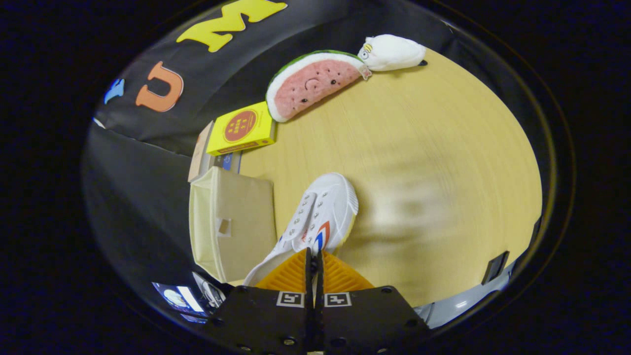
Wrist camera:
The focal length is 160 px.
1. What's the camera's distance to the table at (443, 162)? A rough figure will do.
About 21 centimeters
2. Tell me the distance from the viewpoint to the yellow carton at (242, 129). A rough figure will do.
About 42 centimeters
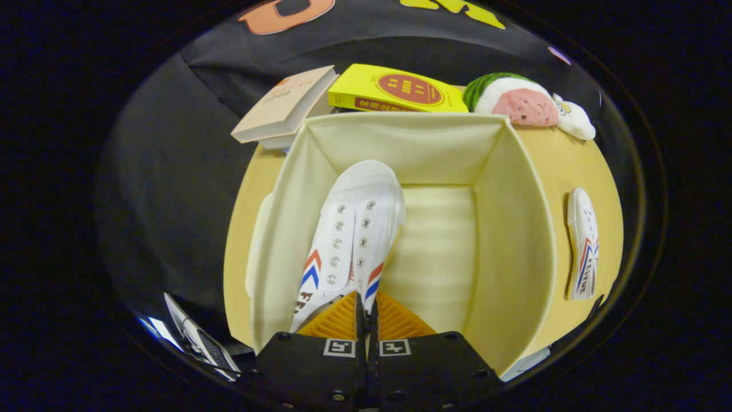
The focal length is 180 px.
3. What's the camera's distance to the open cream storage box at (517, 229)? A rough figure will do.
About 12 centimeters
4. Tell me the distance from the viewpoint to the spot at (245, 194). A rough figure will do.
About 34 centimeters
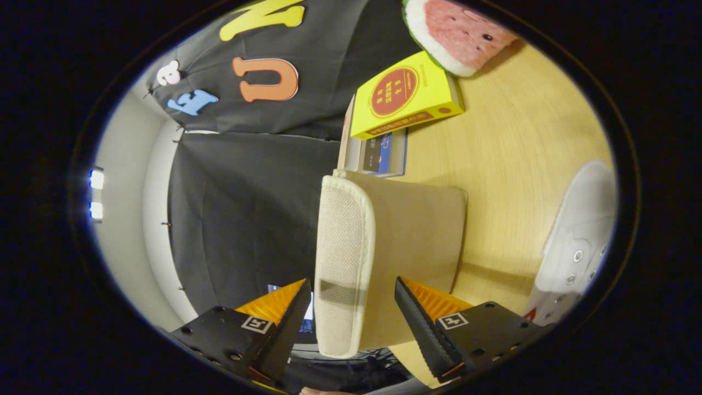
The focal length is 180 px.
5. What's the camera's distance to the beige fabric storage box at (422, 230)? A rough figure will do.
About 16 centimeters
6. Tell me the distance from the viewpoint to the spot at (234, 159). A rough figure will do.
About 85 centimeters
